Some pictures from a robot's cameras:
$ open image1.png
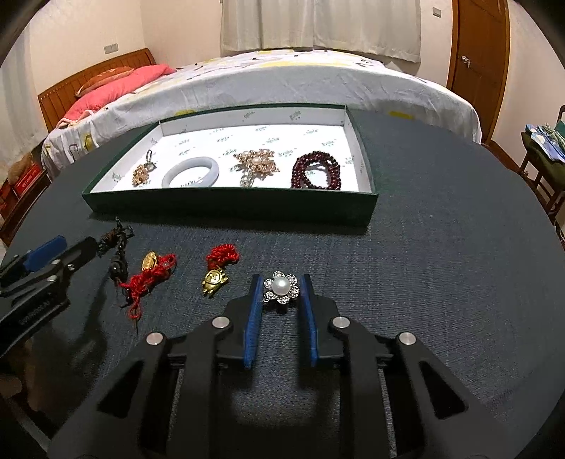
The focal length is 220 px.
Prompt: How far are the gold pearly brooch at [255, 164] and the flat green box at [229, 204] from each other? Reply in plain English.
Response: The gold pearly brooch at [255, 164] and the flat green box at [229, 204] sit about 6.6 cm from each other.

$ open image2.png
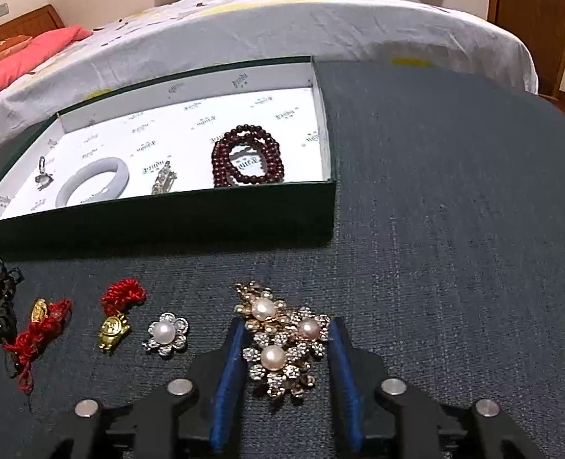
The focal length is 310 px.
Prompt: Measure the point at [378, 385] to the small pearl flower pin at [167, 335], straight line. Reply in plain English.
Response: The 3D distance between the point at [378, 385] and the small pearl flower pin at [167, 335] comes to 9.2 cm.

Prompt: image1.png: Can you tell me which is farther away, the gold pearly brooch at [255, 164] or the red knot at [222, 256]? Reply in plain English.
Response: Between the gold pearly brooch at [255, 164] and the red knot at [222, 256], the one lying at greater depth is the gold pearly brooch.

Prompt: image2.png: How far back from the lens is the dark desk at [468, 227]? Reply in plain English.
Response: The camera is separated from the dark desk at [468, 227] by 16.0 cm.

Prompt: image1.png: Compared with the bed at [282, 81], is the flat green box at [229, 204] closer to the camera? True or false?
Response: true

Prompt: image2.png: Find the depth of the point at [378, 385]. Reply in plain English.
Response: From the look of it, the point at [378, 385] is 7.5 cm from the camera.

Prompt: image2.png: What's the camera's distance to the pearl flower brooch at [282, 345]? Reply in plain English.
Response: The estimated depth of the pearl flower brooch at [282, 345] from the camera is 11.7 cm.

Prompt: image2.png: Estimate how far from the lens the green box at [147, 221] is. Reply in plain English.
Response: Seen from the camera, the green box at [147, 221] lies at a depth of 15.9 cm.

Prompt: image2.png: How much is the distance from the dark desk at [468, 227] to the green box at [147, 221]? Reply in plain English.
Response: As the crow flies, the dark desk at [468, 227] to the green box at [147, 221] is 18.1 cm.

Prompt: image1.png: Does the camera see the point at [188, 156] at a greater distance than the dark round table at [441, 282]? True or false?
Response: true

